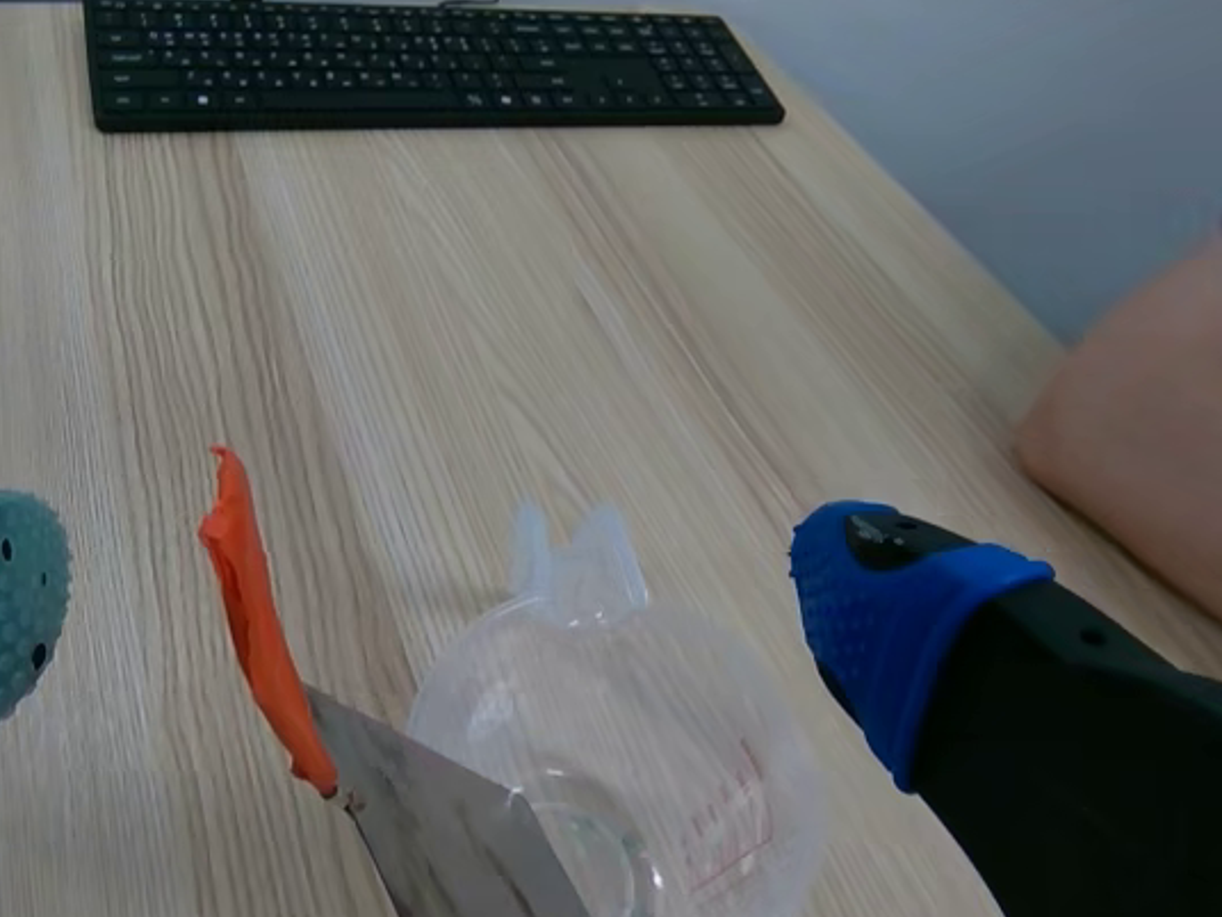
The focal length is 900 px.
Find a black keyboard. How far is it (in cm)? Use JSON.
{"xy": [183, 65], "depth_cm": 48.4}
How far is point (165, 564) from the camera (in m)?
0.312
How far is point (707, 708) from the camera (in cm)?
31.2
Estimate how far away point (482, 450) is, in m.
0.369
